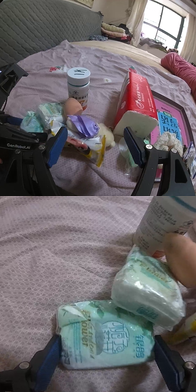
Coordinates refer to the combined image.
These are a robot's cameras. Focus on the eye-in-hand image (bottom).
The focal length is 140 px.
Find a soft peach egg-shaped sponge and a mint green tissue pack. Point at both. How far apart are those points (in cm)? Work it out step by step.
Soft peach egg-shaped sponge: at (185, 260), depth ≈ 10.4 cm
Mint green tissue pack: at (105, 335), depth ≈ 9.8 cm
Offset in the image plane ≈ 9.0 cm
Depth offset = 10.4 − 9.8 = 0.6 cm
Total distance = √(offset in the image plane² + depth offset²) = √(9.0² + 0.6²) = 9.0 cm
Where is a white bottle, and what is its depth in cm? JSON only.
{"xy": [173, 205], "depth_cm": 8.7}
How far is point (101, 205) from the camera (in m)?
0.168
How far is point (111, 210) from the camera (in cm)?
16.9
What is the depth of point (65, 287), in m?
0.123
